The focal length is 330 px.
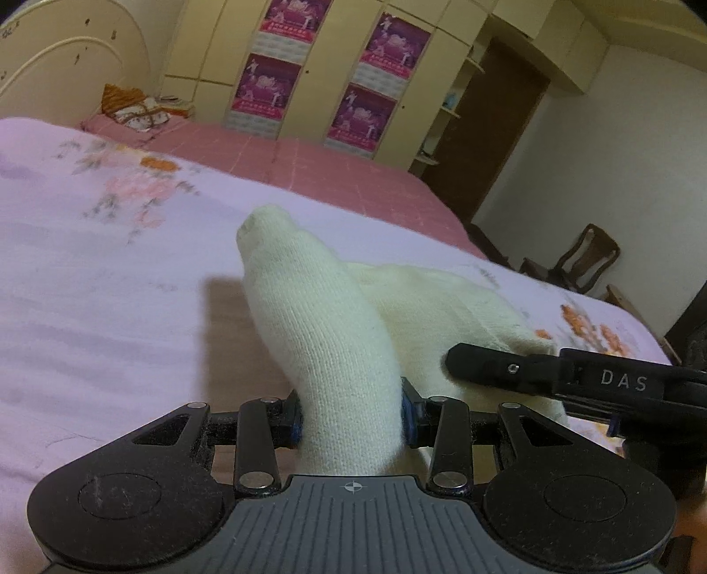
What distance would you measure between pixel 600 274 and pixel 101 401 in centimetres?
279.4

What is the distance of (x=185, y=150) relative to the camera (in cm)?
116.2

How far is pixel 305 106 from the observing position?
1.999 metres

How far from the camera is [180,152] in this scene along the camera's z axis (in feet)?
3.718

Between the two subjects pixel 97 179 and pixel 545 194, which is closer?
pixel 97 179

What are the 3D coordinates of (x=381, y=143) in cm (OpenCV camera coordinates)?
(20.3, -127.2, 231.1)

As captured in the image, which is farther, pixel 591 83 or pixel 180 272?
pixel 591 83

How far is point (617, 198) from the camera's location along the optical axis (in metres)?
1.913

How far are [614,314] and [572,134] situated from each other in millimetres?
2609

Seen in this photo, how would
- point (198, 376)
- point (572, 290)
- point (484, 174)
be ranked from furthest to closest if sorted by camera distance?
point (484, 174) > point (572, 290) > point (198, 376)

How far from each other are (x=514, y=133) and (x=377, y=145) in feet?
5.364

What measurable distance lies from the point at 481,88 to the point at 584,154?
1115 mm

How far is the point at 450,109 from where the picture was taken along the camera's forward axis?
8.156 ft

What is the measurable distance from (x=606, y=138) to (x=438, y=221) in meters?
2.112

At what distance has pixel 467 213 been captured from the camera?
340.2cm

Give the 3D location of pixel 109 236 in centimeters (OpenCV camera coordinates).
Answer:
(-20.9, -6.3, 22.2)

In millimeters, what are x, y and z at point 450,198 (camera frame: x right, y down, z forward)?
(1001, -1157, 3221)

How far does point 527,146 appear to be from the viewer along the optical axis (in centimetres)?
284.1

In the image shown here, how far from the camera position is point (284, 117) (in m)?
2.020

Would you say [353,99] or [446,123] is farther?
[446,123]

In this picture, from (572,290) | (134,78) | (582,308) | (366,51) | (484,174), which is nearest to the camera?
(582,308)

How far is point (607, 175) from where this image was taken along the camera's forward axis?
6.541 feet

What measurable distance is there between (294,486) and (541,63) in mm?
3531
